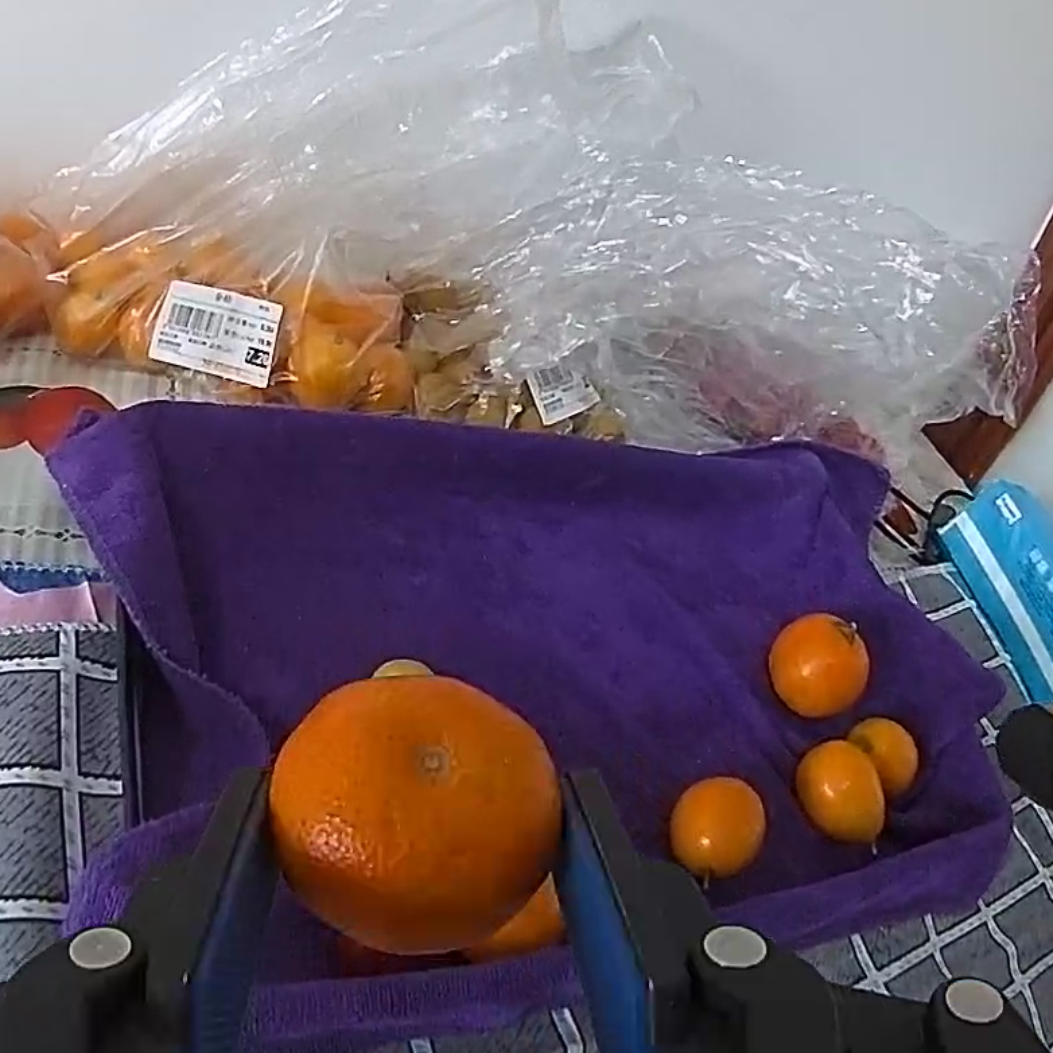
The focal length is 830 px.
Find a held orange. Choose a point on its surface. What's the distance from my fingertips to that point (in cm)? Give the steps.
Where the fingertips would meet: at (411, 795), depth: about 13.1 cm
Held orange: at (416, 811), depth: about 9.9 cm
Forward = object depth - fingertip depth = 9.9 - 13.1 = -3.2 cm
Right of the fingertips: about 0.1 cm
Down from the fingertips: about -0.6 cm
Straight-line distance = sqrt(forward^2 + right^2 + down^2) = sqrt((-3.2)^2 + 0.1^2 + (-0.6)^2) = 3.3 cm
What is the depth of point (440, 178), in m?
0.348
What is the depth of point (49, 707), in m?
0.221
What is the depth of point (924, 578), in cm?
40.3
